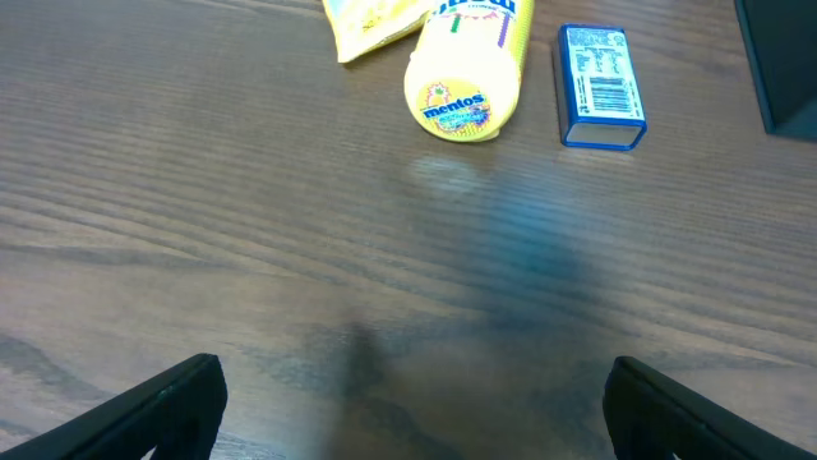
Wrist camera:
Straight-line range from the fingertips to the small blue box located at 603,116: 0.18 meters.
